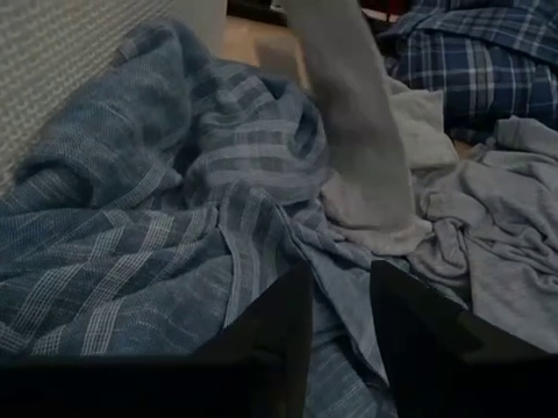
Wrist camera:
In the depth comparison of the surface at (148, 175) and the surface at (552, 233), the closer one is the surface at (148, 175).
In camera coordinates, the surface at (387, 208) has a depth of 271 mm.
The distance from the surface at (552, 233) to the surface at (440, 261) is 78 mm.
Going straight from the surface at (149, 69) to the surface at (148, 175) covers 53 mm.
